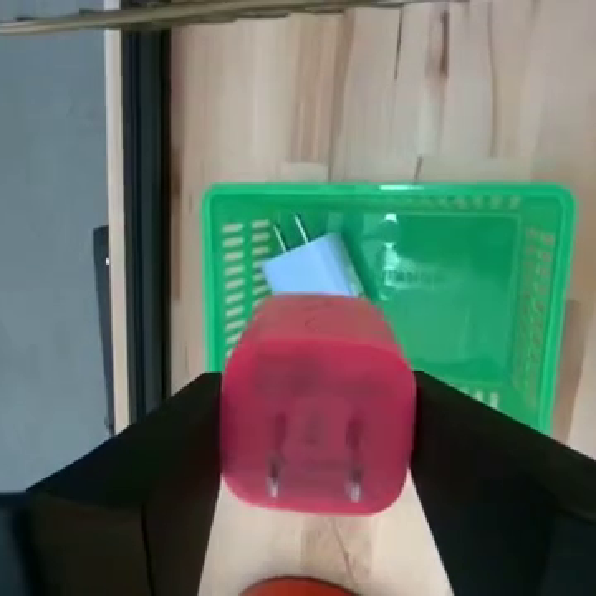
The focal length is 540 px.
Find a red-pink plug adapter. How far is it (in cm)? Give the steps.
Location: (318, 383)
Edge pixels: (222, 397), (412, 411)
Span in pixels = √((412 − 222)² + (411 − 397)²) = 191 px
Physical span ≈ 3.2 cm
Distance from the camera = focal length × physical span / span in pixels = 540 × 3.2 / 191 = 9.0 cm
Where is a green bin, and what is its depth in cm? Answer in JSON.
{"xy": [457, 247], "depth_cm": 25.7}
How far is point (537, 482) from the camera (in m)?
0.064
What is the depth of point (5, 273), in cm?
126.7
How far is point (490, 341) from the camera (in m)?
0.261
